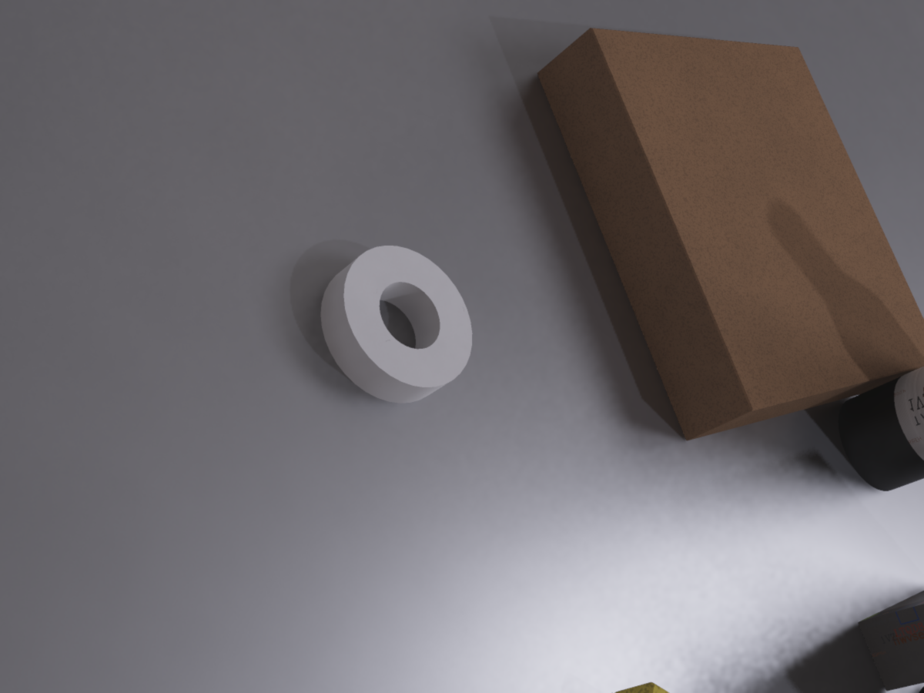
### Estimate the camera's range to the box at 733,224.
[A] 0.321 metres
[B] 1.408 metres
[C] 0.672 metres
[C] 0.672 metres

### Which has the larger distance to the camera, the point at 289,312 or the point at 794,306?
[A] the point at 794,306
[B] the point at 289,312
[A] the point at 794,306

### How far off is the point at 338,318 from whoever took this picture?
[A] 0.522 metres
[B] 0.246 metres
[A] 0.522 metres

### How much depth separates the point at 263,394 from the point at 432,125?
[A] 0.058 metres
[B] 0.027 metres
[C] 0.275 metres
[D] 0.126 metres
[D] 0.126 metres

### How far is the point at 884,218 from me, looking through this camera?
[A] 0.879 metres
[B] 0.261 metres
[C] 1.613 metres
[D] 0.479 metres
[A] 0.879 metres

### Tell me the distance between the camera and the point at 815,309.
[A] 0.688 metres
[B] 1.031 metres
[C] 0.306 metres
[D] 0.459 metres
[A] 0.688 metres

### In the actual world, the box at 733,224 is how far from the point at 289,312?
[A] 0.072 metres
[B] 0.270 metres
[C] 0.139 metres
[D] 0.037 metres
[B] 0.270 metres

